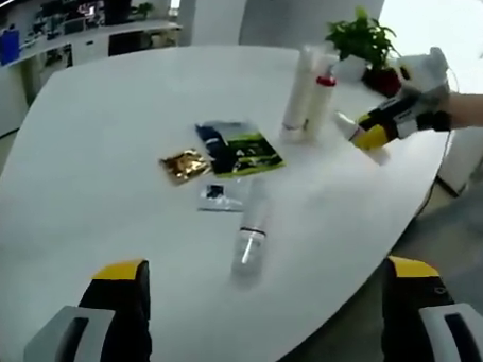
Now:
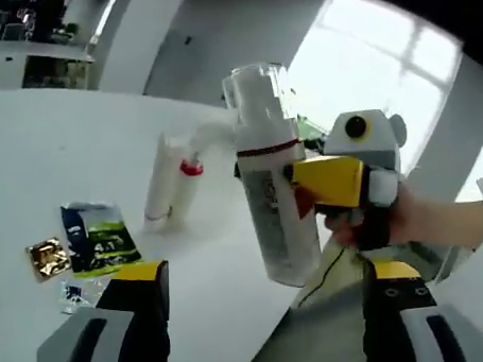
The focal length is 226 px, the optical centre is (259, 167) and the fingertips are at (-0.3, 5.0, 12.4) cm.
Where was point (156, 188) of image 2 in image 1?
[296, 98]
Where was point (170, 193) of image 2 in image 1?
[307, 104]
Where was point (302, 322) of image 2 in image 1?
[428, 225]
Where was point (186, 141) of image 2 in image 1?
[321, 55]
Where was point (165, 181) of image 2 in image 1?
[303, 91]
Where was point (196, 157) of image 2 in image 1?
[330, 70]
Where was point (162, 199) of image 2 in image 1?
[301, 108]
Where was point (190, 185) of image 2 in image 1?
[325, 95]
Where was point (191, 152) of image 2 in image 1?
[326, 65]
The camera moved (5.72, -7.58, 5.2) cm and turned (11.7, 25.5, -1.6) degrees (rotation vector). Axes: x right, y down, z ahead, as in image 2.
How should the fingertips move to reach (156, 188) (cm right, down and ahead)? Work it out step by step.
In image 1: (296, 98)
Lens distortion: too large to triangulate
Estimated depth ~ 31.9 cm
Right of the camera ~ -15.8 cm
Down from the camera ~ 3.3 cm
From the fingertips = (right, down, depth) - fingertips = (-15.8, 3.3, 31.9) - (-0.3, 5.0, 12.4) = (-15.5, -1.7, 19.5) cm
If I closed now, would that point be between the fingertips? no
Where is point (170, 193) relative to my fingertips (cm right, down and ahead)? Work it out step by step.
In image 1: (307, 104)
Lens distortion: too large to triangulate
Estimated depth ~ 34.9 cm
Right of the camera ~ -14.7 cm
Down from the camera ~ 4.4 cm
From the fingertips = (right, down, depth) - fingertips = (-14.7, 4.4, 34.9) - (-0.3, 5.0, 12.4) = (-14.4, -0.6, 22.5) cm
If I closed now, would that point be between the fingertips? no
